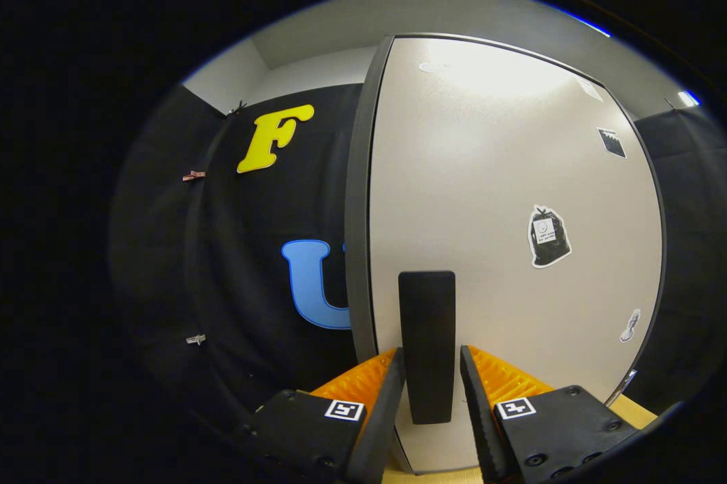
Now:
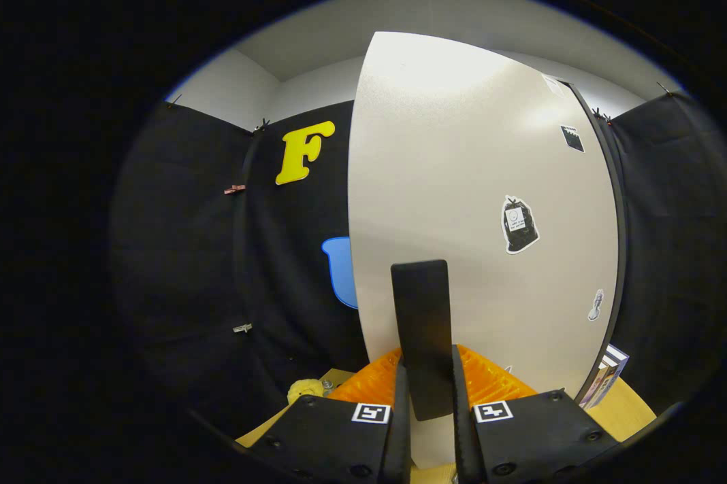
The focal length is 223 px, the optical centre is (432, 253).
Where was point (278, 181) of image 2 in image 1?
[239, 168]
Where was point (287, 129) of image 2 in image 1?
[262, 112]
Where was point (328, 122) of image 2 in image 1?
[307, 106]
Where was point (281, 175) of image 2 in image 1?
[244, 161]
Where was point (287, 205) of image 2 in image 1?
[247, 198]
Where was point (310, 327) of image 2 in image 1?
[269, 344]
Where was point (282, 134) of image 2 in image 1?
[255, 117]
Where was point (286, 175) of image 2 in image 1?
[250, 162]
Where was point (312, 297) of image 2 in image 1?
[269, 308]
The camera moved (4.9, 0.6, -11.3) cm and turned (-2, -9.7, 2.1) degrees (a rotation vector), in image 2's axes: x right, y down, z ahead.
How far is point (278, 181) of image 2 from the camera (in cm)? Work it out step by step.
Same point in image 1: (239, 168)
Lens distortion: too large to triangulate
Estimated depth ≈ 70.6 cm
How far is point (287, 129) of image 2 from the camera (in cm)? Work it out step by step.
Same point in image 1: (262, 112)
Lens distortion: too large to triangulate
Estimated depth ≈ 70.3 cm
